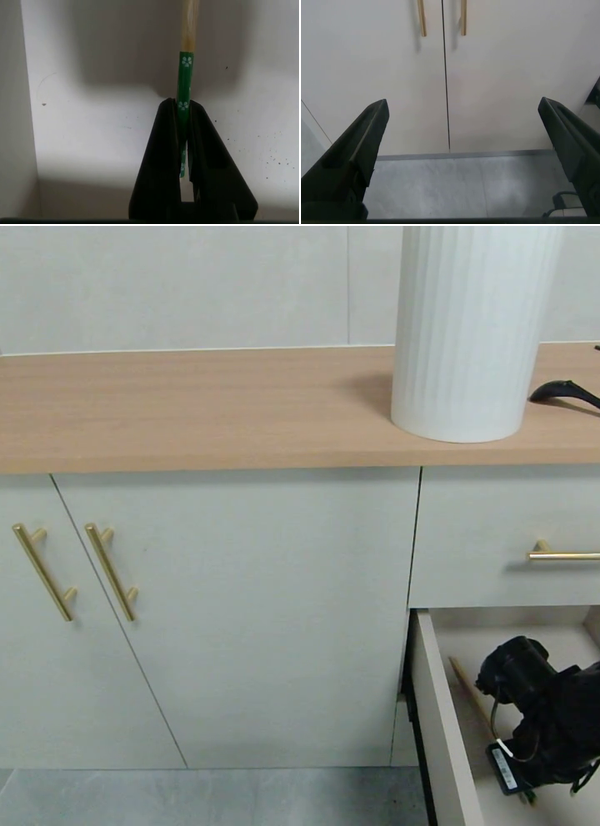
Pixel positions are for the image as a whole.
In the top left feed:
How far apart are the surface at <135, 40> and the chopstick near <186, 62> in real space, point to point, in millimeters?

39 mm.

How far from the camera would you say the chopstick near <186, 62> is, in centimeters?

10.2 cm.

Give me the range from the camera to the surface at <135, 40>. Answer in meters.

0.124 m.

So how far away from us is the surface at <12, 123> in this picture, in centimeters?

13.3 cm.

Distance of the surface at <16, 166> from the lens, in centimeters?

14.3 cm.

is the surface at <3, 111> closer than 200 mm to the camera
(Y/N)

Y.

